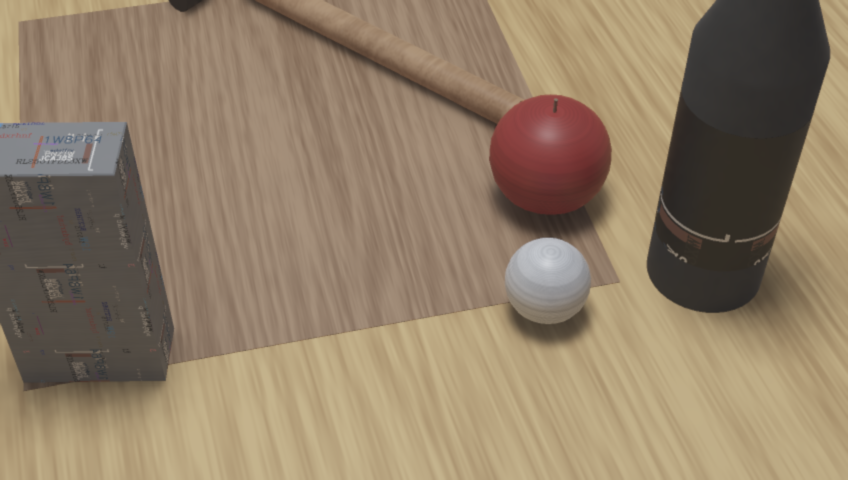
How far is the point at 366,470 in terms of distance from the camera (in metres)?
0.695

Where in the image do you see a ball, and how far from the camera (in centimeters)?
(547,281), 73.2 centimeters

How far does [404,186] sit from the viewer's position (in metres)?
0.858

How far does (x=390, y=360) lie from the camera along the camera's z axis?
2.461ft

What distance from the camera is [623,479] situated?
69.1 cm

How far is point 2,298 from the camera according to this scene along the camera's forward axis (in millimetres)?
679

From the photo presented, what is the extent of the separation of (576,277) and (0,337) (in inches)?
14.34

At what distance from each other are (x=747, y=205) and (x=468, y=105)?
26.2 centimetres

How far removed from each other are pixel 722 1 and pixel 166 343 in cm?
38.4

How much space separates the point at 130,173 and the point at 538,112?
0.923ft

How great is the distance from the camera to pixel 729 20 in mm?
643

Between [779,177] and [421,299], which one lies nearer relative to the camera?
[779,177]

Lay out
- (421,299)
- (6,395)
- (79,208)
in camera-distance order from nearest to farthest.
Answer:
(79,208), (6,395), (421,299)

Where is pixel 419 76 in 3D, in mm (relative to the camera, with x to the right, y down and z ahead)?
(-3, -125, 919)

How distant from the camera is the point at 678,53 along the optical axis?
3.169ft

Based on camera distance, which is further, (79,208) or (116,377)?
(116,377)

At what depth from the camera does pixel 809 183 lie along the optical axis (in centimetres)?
86.2

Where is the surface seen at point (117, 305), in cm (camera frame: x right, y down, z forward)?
(-17.4, 3.7, 68.5)
